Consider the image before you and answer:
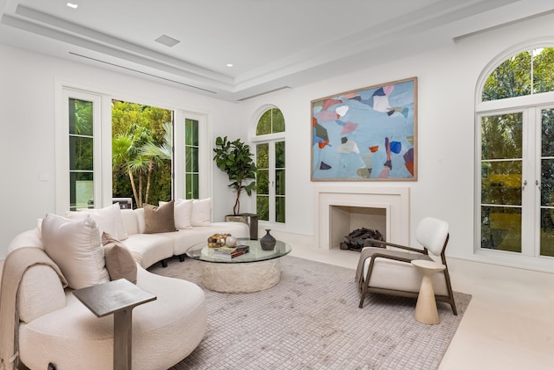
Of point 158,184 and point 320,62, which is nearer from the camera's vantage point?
point 320,62

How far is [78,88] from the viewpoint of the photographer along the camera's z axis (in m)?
4.47

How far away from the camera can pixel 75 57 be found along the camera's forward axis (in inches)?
168

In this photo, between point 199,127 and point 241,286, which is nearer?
point 241,286

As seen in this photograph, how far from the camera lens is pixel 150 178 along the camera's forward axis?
816 centimetres

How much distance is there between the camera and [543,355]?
2040mm

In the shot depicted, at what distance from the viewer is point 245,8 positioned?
11.2 ft

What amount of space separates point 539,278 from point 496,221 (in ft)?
2.49

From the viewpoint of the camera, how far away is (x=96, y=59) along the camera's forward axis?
4.31 meters

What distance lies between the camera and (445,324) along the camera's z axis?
2.45 meters

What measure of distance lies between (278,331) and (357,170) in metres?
3.19

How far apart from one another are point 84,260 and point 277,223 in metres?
4.46

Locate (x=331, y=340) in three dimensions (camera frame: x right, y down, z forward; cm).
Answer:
(40, 114, 220)

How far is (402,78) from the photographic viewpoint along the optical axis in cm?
445

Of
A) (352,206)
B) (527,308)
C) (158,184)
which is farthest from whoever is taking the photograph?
(158,184)

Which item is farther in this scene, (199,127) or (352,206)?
(199,127)

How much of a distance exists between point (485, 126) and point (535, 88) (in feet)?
2.05

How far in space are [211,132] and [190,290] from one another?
4.66m

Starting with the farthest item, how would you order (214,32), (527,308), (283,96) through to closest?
(283,96) > (214,32) > (527,308)

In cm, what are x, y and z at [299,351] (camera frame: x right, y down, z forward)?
(16, 114, 205)

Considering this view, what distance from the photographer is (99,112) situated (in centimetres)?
473

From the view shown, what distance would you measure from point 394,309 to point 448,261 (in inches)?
70.1

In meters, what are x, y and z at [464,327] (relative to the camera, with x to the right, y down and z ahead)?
(1.50, 1.14, 2.42)
